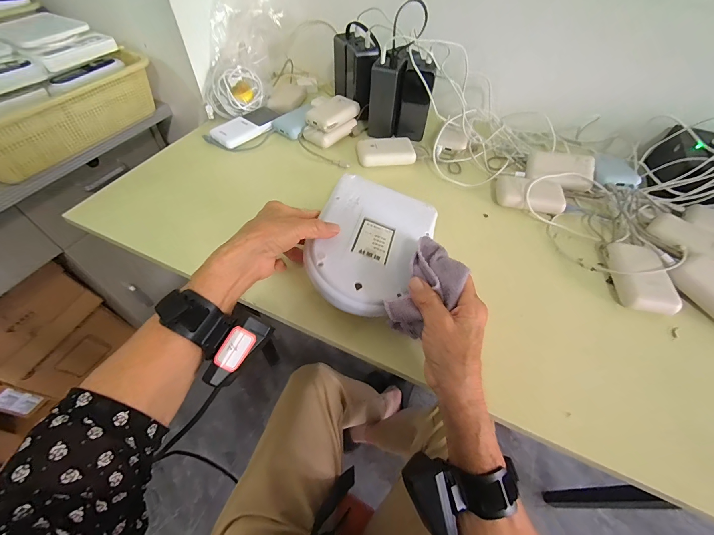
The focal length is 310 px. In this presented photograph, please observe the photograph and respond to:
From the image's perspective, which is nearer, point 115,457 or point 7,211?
point 115,457

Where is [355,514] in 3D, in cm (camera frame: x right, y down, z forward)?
(-0.3, 39.9, 50.7)

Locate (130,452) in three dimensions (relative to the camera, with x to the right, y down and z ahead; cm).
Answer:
(-16.6, 13.5, 22.9)

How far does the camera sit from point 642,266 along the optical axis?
0.425 meters

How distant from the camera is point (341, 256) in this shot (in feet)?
1.210

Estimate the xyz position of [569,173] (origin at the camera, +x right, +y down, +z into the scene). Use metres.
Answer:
(0.352, -0.155, 0.519)

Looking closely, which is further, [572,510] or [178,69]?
[572,510]

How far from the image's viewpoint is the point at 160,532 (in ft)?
2.587

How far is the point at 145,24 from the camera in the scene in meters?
0.584

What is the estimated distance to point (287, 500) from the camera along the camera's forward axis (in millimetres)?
455

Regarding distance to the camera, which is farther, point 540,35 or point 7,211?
point 540,35

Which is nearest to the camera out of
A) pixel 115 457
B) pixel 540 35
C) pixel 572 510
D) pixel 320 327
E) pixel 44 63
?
pixel 115 457

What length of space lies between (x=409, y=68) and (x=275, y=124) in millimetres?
275

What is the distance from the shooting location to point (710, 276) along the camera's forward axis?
394 mm

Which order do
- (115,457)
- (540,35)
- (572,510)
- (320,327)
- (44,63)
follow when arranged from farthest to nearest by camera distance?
(572,510)
(540,35)
(44,63)
(320,327)
(115,457)

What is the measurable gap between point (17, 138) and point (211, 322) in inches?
19.91

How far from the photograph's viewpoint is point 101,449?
0.216m

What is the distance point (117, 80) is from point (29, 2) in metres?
0.277

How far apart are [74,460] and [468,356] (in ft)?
0.974

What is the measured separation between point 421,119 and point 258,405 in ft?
3.095

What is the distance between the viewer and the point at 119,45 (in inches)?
24.66

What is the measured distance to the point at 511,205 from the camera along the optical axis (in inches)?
20.00

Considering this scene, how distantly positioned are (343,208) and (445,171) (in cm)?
25.7
